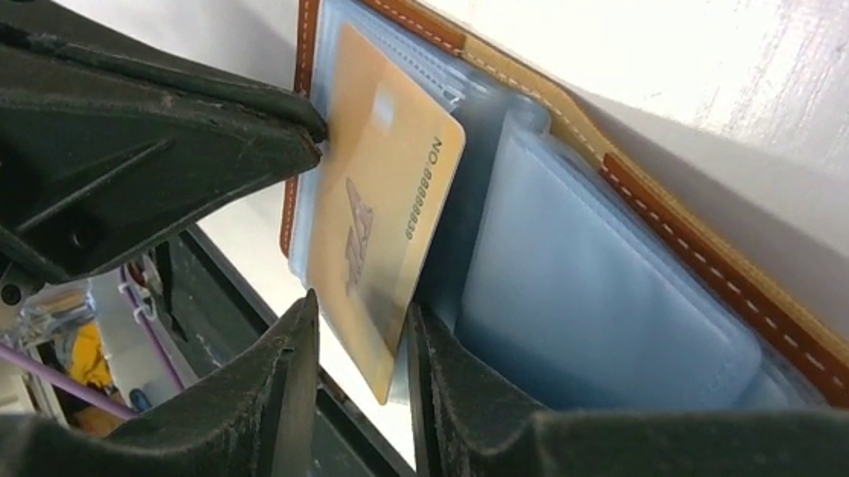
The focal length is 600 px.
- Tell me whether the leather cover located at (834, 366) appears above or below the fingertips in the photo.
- below
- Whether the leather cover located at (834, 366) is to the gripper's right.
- yes
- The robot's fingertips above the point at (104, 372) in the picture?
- yes
